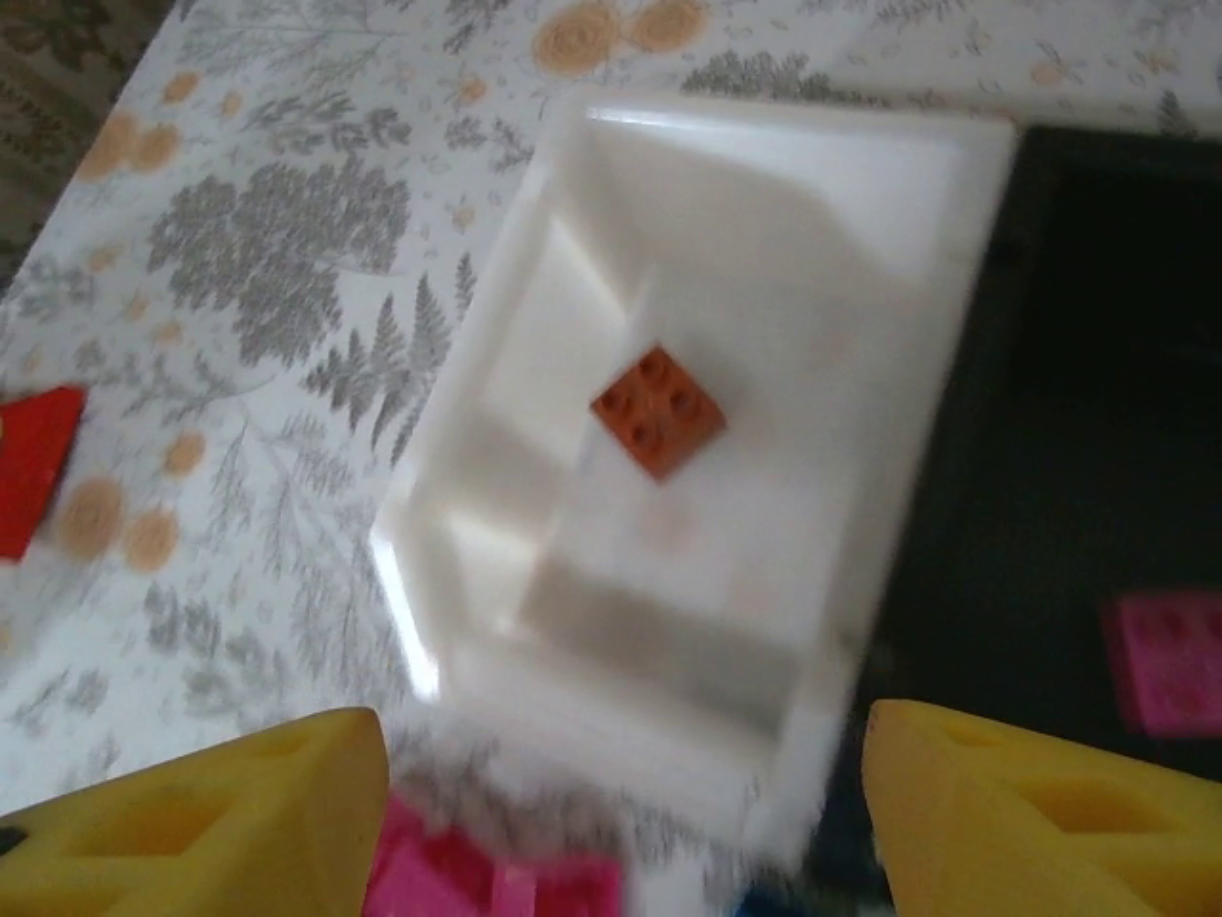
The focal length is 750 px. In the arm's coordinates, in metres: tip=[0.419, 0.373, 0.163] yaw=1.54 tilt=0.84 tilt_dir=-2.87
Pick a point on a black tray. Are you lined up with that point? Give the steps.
Black tray: at (1072, 486)
Where the gripper would land if lowered vertically: (757, 733)
Offset right in the image ≈ 0.092 m
Offset up in the image ≈ 0.064 m
Image right, in the arm's axes = (cos(yaw), sin(yaw)) = (cos(1.54), sin(1.54)) = (0.031, 1.000)
Image up, in the arm's axes = (-sin(yaw), cos(yaw)) = (-1.000, 0.031)
Move = offset right · image right + offset up · image up = 0.092 · (0.031, 1.000) + 0.064 · (-1.000, 0.031) = (-0.061, 0.094) m
New position = tip + move = (0.419, 0.373) + (-0.061, 0.094) = (0.358, 0.467) m
Length of the move = √((-0.061)² + 0.094²) = 0.112 m
Lined up (within 0.02 m)? 0.112 ≥ 0.02, so no
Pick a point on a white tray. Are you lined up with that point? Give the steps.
White tray: at (663, 639)
Where the gripper would land if lowered vertically: (757, 733)
Offset right in the image ≈ -0.032 m
Offset up in the image ≈ 0.029 m
Image right, in the arm's axes = (cos(yaw), sin(yaw)) = (cos(1.54), sin(1.54)) = (0.031, 1.000)
Image up, in the arm's axes = (-sin(yaw), cos(yaw)) = (-1.000, 0.031)
Move = offset right · image right + offset up · image up = -0.032 · (0.031, 1.000) + 0.029 · (-1.000, 0.031) = (-0.030, -0.031) m
New position = tip + move = (0.419, 0.373) + (-0.030, -0.031) = (0.389, 0.342) m
Length of the move = √((-0.030)² + (-0.031)²) = 0.043 m
Lined up (within 0.02 m)? 0.043 ≥ 0.02, so no
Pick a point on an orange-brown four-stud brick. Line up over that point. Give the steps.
Orange-brown four-stud brick: at (655, 409)
Where the gripper would land if lowered vertically: (757, 733)
Offset right in the image ≈ -0.025 m
Offset up in the image ≈ 0.097 m
Image right, in the arm's axes = (cos(yaw), sin(yaw)) = (cos(1.54), sin(1.54)) = (0.031, 1.000)
Image up, in the arm's axes = (-sin(yaw), cos(yaw)) = (-1.000, 0.031)
Move = offset right · image right + offset up · image up = -0.025 · (0.031, 1.000) + 0.097 · (-1.000, 0.031) = (-0.098, -0.022) m
New position = tip + move = (0.419, 0.373) + (-0.098, -0.022) = (0.321, 0.351) m
Length of the move = √((-0.098)² + (-0.022)²) = 0.100 m
Lined up to begin with (within 0.02 m)? 0.100 ≥ 0.02, so no
